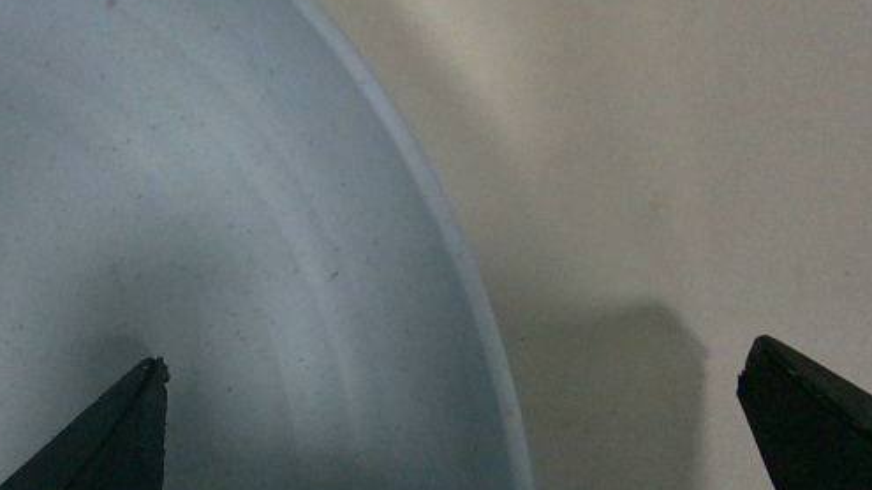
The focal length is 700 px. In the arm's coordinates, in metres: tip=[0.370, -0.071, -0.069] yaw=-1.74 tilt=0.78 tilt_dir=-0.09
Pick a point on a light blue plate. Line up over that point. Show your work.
Light blue plate: pixel (97, 148)
Where the gripper would land: (422, 363)
Gap right in the image ≈ -0.052 m
Gap up in the image ≈ 0.034 m
Image right, in the arm's axes = (cos(yaw), sin(yaw)) = (cos(-1.74), sin(-1.74)) = (-0.168, -0.986)
Image up, in the arm's axes = (-sin(yaw), cos(yaw)) = (0.986, -0.168)
Move = gap right · image right + gap up · image up = -0.052 · (-0.168, -0.986) + 0.034 · (0.986, -0.168) = (0.042, 0.046) m
Target = tip + move = (0.370, -0.071) + (0.042, 0.046) = (0.412, -0.025) m
Length of the move = √(0.042² + 0.046²) = 0.062 m
Lined up already (within 0.02 m)? 0.062 ≥ 0.02, so no
